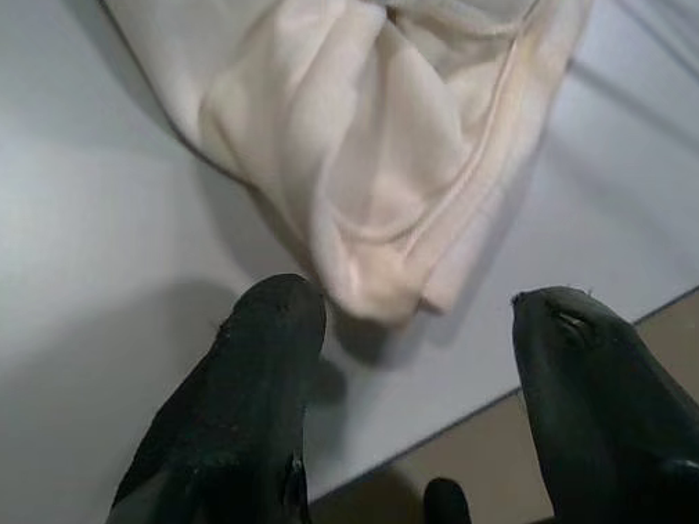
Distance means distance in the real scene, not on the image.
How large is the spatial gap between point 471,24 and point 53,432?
139 millimetres

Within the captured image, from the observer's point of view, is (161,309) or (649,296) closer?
(161,309)

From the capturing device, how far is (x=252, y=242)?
130 mm

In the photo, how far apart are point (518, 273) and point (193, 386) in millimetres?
107

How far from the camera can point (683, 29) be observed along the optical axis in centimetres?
20.9

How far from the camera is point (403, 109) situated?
133 mm

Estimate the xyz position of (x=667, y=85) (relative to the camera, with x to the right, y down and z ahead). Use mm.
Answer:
(114, -63, 196)

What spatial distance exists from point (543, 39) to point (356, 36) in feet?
0.232

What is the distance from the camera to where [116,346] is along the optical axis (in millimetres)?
115

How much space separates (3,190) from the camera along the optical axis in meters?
0.117

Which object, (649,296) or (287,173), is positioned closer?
(287,173)

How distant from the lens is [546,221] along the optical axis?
15.9cm

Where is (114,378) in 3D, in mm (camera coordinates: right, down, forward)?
(-47, 23, 113)

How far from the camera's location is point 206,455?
2.40 inches

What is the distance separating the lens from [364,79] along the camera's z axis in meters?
0.128

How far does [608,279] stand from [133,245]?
5.08 inches

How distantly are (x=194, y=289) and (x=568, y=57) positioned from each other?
0.136 metres

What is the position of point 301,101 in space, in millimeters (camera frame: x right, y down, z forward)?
(-10, -33, 117)

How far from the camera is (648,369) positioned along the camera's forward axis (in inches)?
2.75

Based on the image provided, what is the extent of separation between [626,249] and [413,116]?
0.081 m
